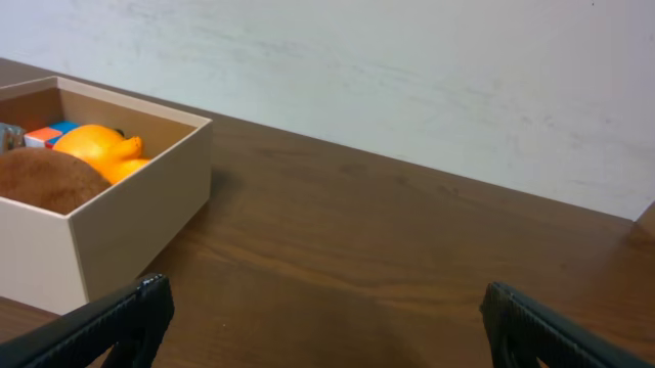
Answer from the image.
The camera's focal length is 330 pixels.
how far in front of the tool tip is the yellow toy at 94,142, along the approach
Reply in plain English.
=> Approx. 0.228 metres.
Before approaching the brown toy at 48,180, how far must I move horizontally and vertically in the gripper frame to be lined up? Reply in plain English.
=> Go 0.193 metres to the left and 0.023 metres down.
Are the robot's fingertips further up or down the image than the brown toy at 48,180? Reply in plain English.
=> In the image, the robot's fingertips appear further down.
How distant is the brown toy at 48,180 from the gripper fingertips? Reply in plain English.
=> It measures 0.237 metres.
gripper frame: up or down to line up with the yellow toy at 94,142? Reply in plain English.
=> It's down.
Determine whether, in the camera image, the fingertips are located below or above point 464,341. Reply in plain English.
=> The fingertips appear above point 464,341 in the camera image.
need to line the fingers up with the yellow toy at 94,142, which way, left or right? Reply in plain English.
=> I'd say left.
